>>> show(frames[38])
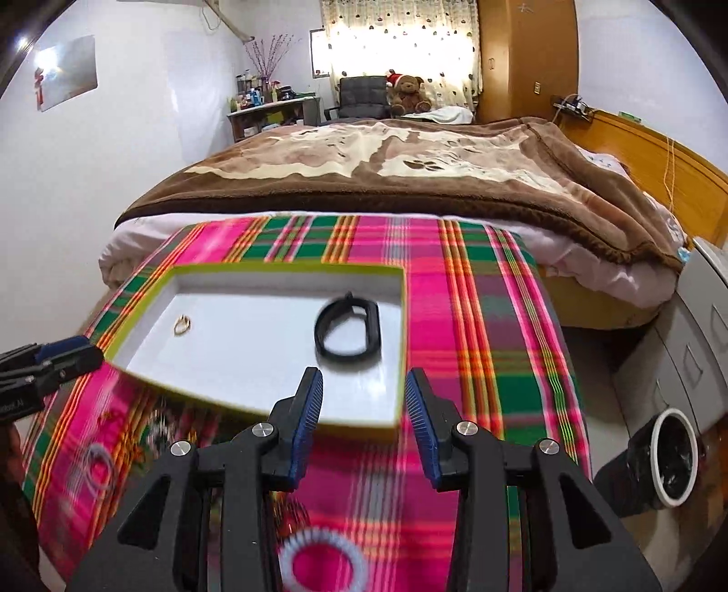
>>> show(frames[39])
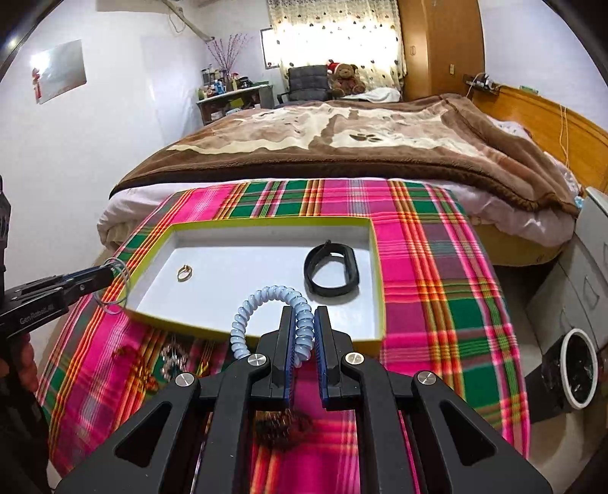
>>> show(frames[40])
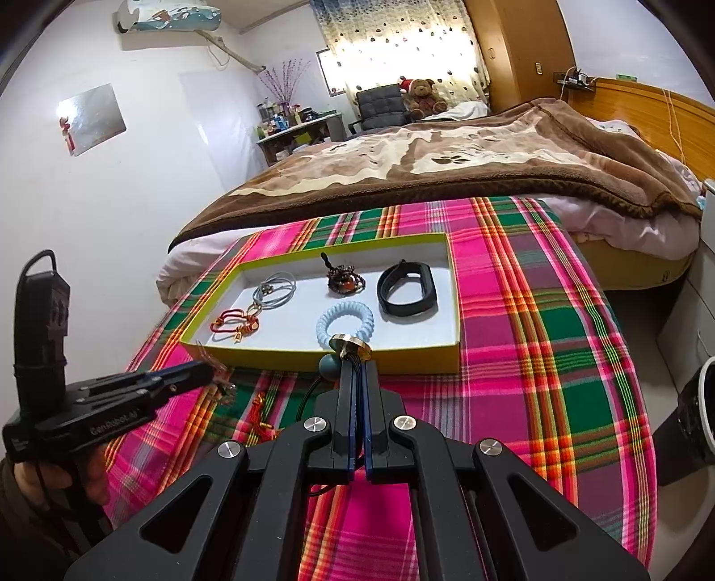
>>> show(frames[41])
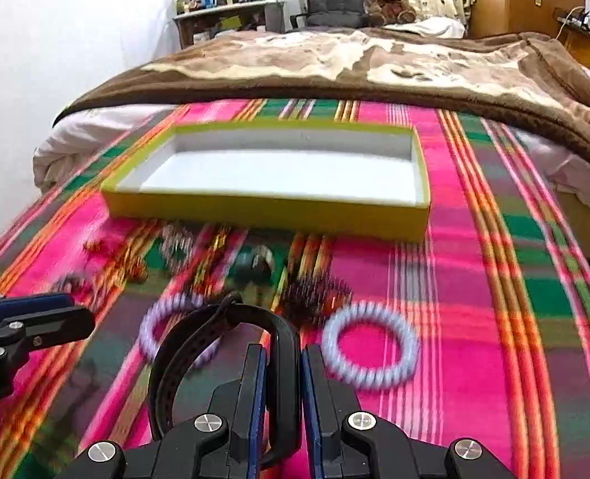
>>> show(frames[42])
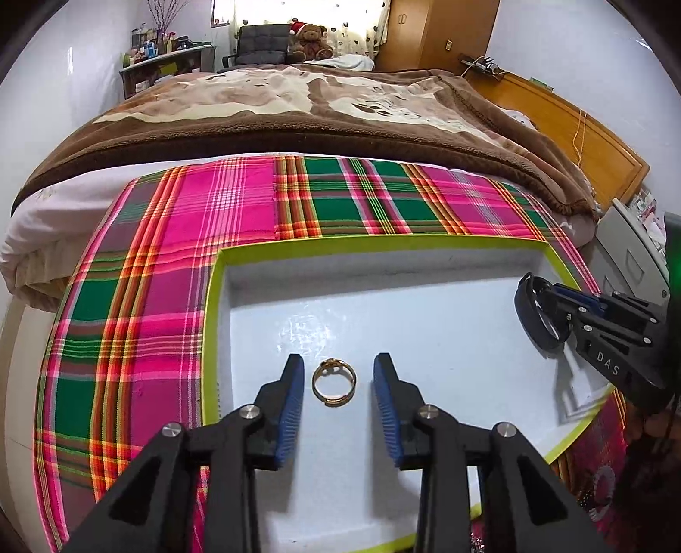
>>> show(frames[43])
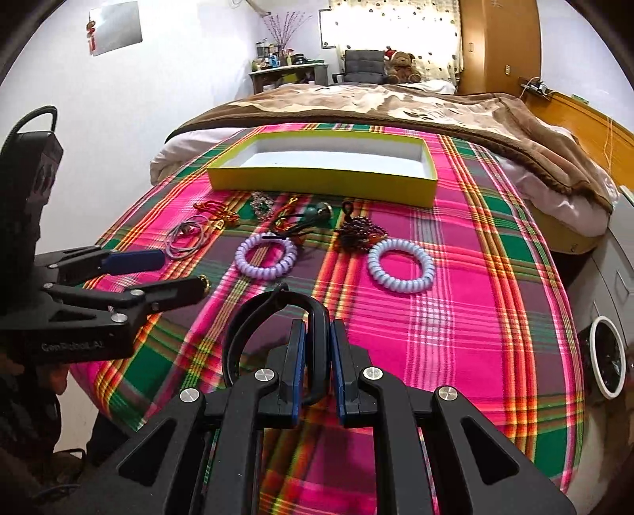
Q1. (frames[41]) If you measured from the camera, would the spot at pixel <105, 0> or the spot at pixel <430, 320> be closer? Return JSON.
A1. {"estimate": "spot at pixel <430, 320>"}

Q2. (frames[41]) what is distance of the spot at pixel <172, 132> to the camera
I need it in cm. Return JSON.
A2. {"estimate_cm": 38.3}

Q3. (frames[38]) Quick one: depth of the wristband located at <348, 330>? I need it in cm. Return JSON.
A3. {"estimate_cm": 23.9}

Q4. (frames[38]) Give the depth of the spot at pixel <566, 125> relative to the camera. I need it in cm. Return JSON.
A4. {"estimate_cm": 112.0}

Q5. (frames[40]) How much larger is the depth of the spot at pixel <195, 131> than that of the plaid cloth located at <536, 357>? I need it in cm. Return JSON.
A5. {"estimate_cm": 129.0}

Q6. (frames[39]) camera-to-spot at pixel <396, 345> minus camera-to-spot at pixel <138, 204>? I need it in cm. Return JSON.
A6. {"estimate_cm": -39.1}

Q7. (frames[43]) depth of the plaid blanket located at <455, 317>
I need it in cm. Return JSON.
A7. {"estimate_cm": 14.5}

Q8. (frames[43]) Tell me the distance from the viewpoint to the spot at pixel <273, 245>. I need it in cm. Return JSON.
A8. {"estimate_cm": 21.1}

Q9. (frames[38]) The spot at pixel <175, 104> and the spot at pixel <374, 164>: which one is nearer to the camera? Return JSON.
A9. {"estimate": "spot at pixel <374, 164>"}

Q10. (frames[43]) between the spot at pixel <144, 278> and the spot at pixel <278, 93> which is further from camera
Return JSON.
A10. {"estimate": "spot at pixel <278, 93>"}

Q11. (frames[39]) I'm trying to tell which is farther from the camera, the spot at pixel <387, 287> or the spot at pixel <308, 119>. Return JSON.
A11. {"estimate": "spot at pixel <308, 119>"}

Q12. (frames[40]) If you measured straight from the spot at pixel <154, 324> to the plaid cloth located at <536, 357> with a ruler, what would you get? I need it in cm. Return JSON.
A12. {"estimate_cm": 165.1}

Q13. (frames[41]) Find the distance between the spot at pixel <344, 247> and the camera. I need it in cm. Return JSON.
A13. {"estimate_cm": 24.1}

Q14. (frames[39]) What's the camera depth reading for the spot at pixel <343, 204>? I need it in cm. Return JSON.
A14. {"estimate_cm": 33.8}

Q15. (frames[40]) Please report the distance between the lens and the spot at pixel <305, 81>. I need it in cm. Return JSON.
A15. {"estimate_cm": 203.5}

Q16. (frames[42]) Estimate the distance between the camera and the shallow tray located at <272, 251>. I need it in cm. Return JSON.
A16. {"estimate_cm": 14.1}

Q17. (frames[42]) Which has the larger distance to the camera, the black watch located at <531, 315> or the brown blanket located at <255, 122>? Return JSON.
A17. {"estimate": "brown blanket"}

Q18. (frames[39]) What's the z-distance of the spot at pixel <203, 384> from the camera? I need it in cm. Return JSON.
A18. {"estimate_cm": 6.4}

